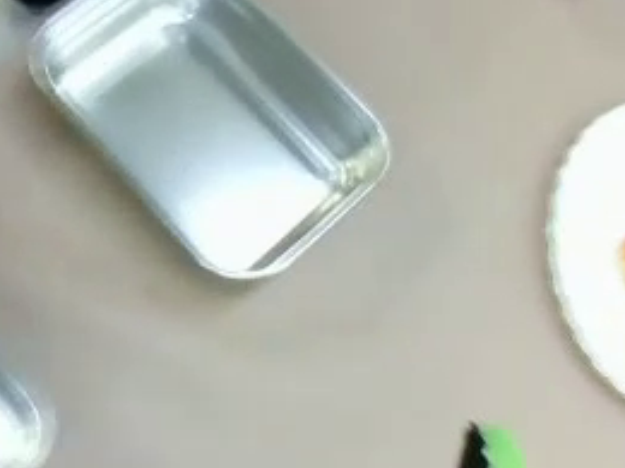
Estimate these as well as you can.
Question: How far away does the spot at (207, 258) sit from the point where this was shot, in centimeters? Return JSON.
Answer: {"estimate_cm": 43.9}

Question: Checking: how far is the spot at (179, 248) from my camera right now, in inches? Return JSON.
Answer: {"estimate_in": 19.3}

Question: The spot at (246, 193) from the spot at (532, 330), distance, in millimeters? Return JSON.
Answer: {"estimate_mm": 198}

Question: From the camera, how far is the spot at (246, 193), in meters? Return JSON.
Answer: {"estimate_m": 0.511}

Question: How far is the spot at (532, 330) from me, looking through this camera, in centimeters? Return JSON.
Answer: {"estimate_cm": 53.7}

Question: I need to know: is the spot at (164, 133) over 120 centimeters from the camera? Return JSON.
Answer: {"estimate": false}

